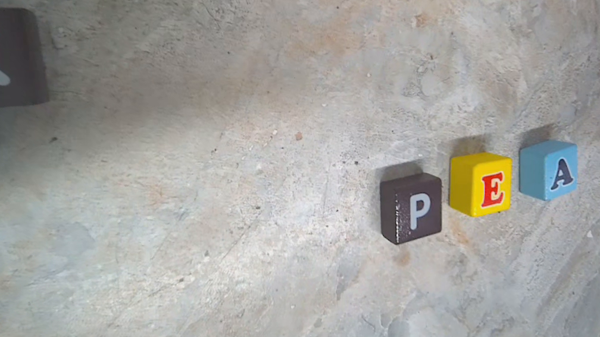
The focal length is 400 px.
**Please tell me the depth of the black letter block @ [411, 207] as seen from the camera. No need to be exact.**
~21 cm

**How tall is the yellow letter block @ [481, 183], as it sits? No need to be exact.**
~2 cm

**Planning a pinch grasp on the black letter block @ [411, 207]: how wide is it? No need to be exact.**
~3 cm

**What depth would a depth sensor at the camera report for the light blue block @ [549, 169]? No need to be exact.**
~24 cm

